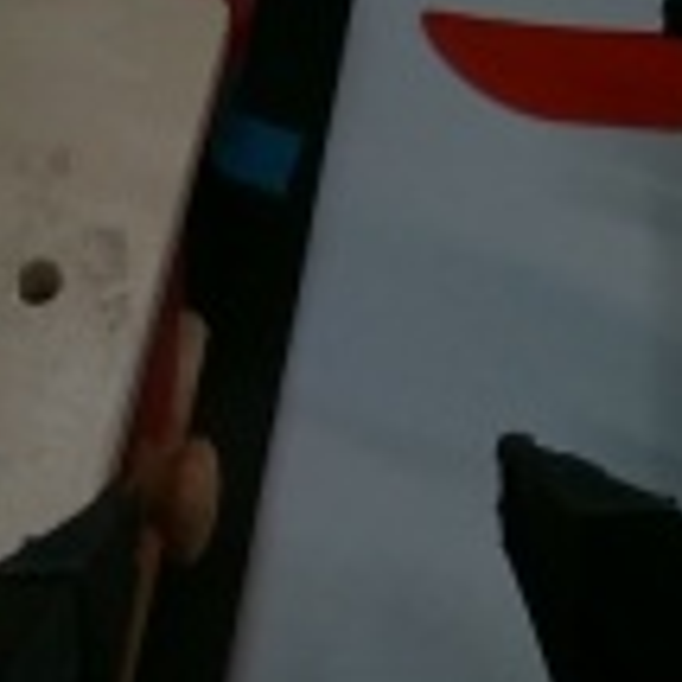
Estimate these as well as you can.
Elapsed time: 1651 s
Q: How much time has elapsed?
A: The elapsed time is 1651 seconds.
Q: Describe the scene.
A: A pale board with a round hole is on the left, beside a dark strip with a blue patch on it. To the right is a large whitish-grey surface with a red shape near the top. Dark gripper fingers show at the lower left and lower right.
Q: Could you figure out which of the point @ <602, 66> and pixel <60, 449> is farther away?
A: The point @ <602, 66>
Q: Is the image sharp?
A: No, it's dim and blurry.
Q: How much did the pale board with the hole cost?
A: Can't tell from the photo.
